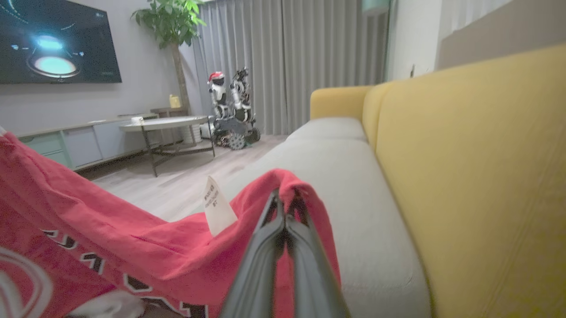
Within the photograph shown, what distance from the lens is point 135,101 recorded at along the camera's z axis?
257.9 centimetres

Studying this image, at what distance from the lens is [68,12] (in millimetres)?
1797

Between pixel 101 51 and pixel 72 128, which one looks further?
pixel 101 51

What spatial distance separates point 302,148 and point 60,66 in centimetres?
227.4

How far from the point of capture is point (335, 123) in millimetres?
2032

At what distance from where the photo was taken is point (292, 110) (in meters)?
3.45

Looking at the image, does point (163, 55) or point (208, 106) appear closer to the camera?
point (163, 55)

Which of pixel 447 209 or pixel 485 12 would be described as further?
pixel 485 12

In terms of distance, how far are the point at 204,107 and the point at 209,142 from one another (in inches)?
38.12

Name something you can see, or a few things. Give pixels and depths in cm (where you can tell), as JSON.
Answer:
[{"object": "garment", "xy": [110, 247]}, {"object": "curtains", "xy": [287, 58], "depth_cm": 320.7}, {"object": "sofa", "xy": [477, 177], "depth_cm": 26.3}]

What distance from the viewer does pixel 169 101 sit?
3.08 meters

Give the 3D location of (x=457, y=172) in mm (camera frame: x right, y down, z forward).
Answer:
(248, -6, 307)

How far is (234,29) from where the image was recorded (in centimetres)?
327.6

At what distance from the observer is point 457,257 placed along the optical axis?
295 millimetres

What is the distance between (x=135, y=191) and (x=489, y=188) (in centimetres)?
197.1

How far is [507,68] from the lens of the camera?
27.7 cm

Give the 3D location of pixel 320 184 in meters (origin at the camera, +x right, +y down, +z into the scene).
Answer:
(0.114, 0.024, 0.668)

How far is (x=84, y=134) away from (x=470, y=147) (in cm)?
251.3
